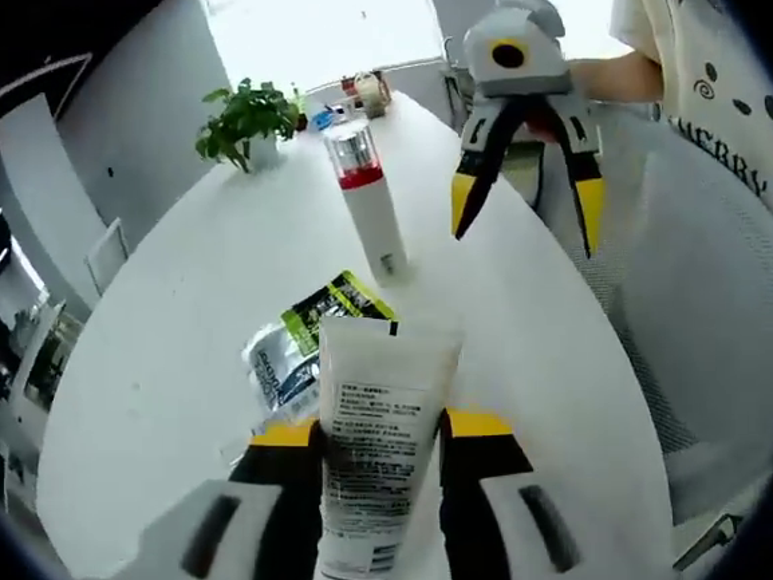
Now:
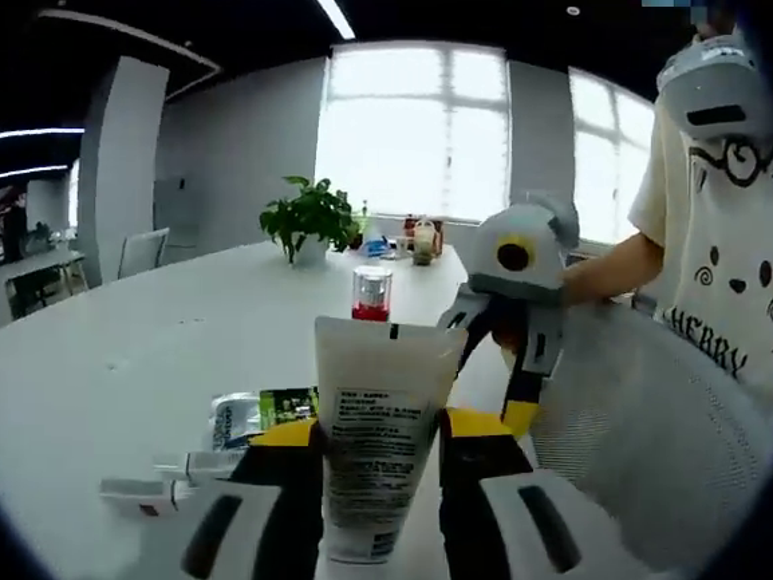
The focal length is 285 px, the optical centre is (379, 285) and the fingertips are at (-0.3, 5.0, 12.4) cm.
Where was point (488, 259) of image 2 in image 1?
[486, 64]
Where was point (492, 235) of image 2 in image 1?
[481, 41]
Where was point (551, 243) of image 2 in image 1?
[538, 35]
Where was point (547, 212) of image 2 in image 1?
[522, 10]
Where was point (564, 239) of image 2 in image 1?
[548, 29]
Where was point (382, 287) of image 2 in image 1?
[362, 142]
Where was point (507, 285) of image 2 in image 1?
[514, 84]
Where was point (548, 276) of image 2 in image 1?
[549, 65]
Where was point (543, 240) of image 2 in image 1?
[529, 34]
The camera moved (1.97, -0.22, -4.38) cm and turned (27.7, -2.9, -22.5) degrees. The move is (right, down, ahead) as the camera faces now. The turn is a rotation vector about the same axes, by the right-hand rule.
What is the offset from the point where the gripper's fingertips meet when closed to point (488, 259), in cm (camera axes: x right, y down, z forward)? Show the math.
In image 1: (486, 64)
Lens distortion: too large to triangulate
Depth ≈ 19.5 cm
Right of the camera ≈ 7.9 cm
Down from the camera ≈ -1.9 cm
Offset = (right, down, depth) - fingertips = (7.9, -1.9, 19.5) - (-0.3, 5.0, 12.4) = (8.2, -6.9, 7.1) cm
Between the fingers? no
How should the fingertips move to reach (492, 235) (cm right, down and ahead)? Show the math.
In image 1: (481, 41)
Lens distortion: too large to triangulate
Depth ≈ 18.4 cm
Right of the camera ≈ 7.8 cm
Down from the camera ≈ -3.5 cm
Offset = (right, down, depth) - fingertips = (7.8, -3.5, 18.4) - (-0.3, 5.0, 12.4) = (8.1, -8.5, 6.0) cm
Between the fingers? no
